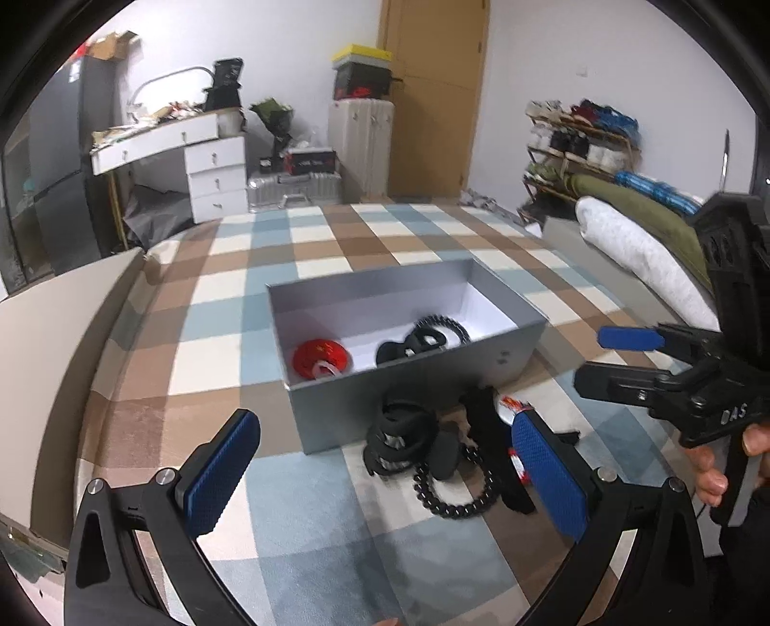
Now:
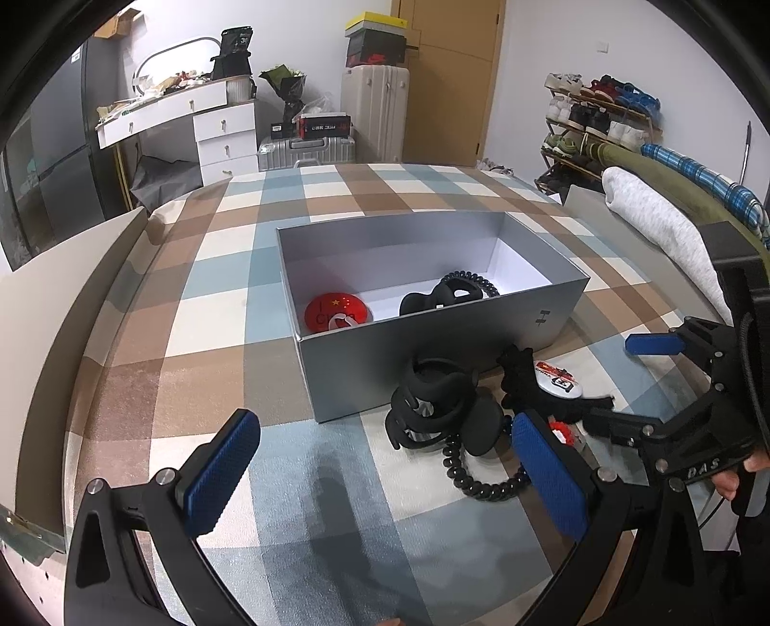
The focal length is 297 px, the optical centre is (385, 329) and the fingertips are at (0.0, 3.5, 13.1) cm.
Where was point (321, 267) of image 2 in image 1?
[307, 317]
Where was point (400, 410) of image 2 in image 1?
[373, 443]
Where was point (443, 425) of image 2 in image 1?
[408, 456]
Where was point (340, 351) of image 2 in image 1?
[322, 395]
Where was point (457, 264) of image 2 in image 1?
[431, 308]
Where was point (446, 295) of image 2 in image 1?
[415, 344]
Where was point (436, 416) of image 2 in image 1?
[405, 448]
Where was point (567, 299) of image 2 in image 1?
[528, 339]
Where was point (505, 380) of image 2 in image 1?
[468, 415]
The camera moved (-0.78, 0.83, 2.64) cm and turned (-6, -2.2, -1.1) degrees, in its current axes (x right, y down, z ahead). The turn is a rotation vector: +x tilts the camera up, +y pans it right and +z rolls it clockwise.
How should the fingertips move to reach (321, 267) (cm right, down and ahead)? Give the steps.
Same point in image 1: (307, 317)
Lens distortion: too large to triangulate
Estimated depth ≈ 19.6 cm
Right of the camera = (x - centre x) * depth / focal length = (321 - 385) * 19.6 / 297 = -4.2 cm
Down from the camera = (y - centre y) * depth / focal length = (267 - 329) * 19.6 / 297 = -4.1 cm
Offset = (right, down, depth) - fingertips = (-4.2, -4.1, 19.6) - (0.0, 3.5, 13.1) = (-4.2, -7.6, 6.5) cm
Between the fingers? no
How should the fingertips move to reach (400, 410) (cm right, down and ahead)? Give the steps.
Same point in image 1: (373, 443)
Lens distortion: small
Without the rotation = (373, 443) rotated by (6, 2.2, 1.1) degrees = (383, 408)
Shift in x = 383 - 400 = -17 px
Pixels from centre = 383 - 385 = -2 px
Depth = (focal length * move right - pixels from centre * move ahead) / shift = (297 * (-0.78) - (-2) * 2.64) / (-17) = (-231.66 - (-5.28)) / (-17) = -226.38 / (-17) = 13.3 cm
Right of the camera = (x - centre x) * depth / focal length = (400 - 385) * 13.3 / 297 = 0.7 cm
Down from the camera = (y - centre y) * depth / focal length = (410 - 329) * 13.3 / 297 = 3.6 cm
Offset = (right, down, depth) - fingertips = (0.7, 3.6, 13.3) - (0.0, 3.5, 13.1) = (0.7, 0.1, 0.2) cm
Between the fingers? yes
